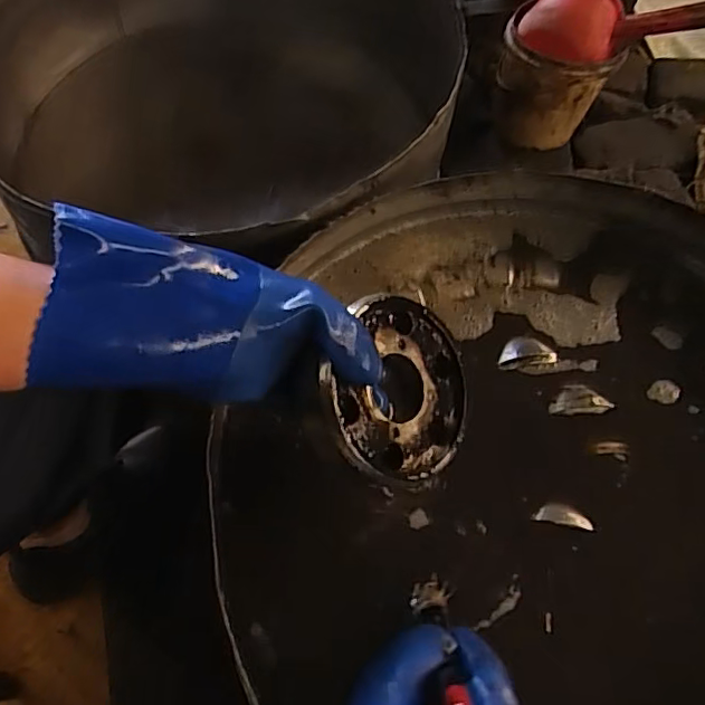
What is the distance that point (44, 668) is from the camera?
72.5 centimetres

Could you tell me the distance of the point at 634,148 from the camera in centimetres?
112.5

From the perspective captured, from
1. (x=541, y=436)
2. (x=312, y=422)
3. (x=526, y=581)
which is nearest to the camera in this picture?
(x=312, y=422)

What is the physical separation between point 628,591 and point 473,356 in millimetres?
222

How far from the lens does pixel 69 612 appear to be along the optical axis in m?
0.753

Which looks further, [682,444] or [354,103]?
[354,103]

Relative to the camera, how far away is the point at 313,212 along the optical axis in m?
0.579

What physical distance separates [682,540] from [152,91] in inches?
36.16

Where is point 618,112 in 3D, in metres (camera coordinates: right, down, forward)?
(0.478, -0.437, 1.179)

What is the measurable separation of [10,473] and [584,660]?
16.91 inches

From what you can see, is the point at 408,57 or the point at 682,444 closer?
the point at 682,444

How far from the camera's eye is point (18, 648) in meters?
0.732

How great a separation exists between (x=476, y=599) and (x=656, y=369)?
0.885ft

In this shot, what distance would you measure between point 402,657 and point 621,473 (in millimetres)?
279

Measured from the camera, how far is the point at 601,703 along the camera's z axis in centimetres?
47.1

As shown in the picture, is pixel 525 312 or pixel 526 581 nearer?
pixel 526 581

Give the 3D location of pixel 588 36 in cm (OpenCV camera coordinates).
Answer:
(34.5, -46.8, 95.4)

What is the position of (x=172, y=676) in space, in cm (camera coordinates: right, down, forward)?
(-21.2, 38.0, 72.0)

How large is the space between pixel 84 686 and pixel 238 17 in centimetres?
94.4

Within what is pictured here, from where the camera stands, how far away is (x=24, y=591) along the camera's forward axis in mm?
761

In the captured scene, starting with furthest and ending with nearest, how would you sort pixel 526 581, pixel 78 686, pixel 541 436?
pixel 78 686 > pixel 541 436 > pixel 526 581

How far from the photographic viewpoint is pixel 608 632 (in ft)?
1.598

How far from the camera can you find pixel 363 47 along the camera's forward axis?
2.963 ft
